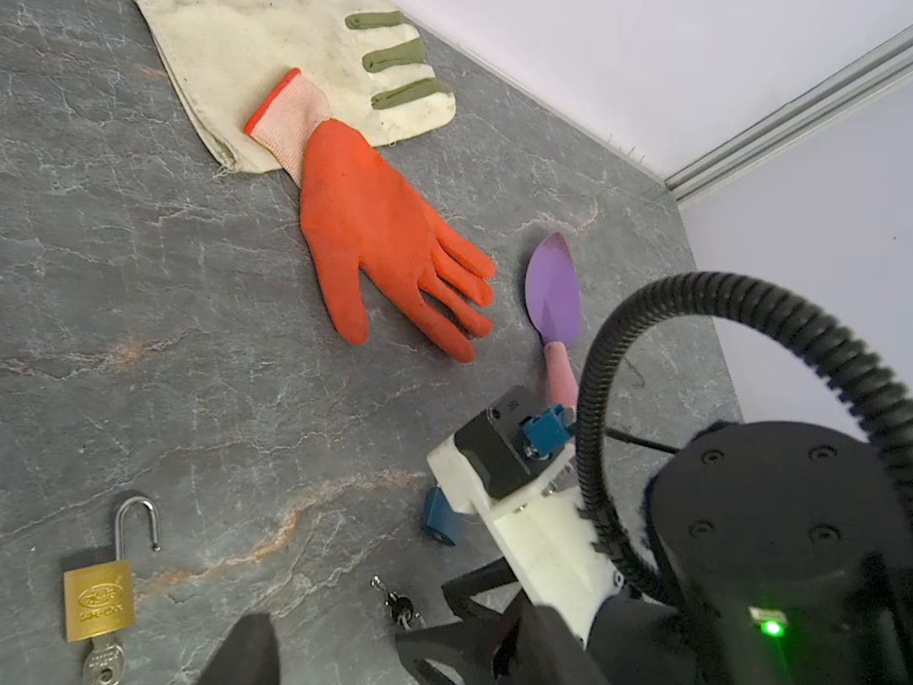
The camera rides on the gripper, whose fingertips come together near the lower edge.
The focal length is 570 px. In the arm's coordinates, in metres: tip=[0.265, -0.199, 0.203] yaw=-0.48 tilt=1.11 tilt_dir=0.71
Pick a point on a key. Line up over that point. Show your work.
Key: at (104, 666)
Where the gripper would land: (94, 664)
Gap right in the image ≈ 0.004 m
Gap up in the image ≈ -0.001 m
Image right, in the arm's axes = (cos(yaw), sin(yaw)) = (cos(-0.48), sin(-0.48)) = (0.887, -0.462)
Image up, in the arm's axes = (-sin(yaw), cos(yaw)) = (0.462, 0.887)
Move = gap right × image right + gap up × image up = 0.004 × (0.887, -0.462) + (-0.001) × (0.462, 0.887) = (0.003, -0.003) m
Target = tip + move = (0.265, -0.199) + (0.003, -0.003) = (0.268, -0.202) m
Distance to move = √(0.003² + (-0.003)²) = 0.004 m
Lined up to begin with (within 0.02 m)? 0.004 < 0.02, so yes
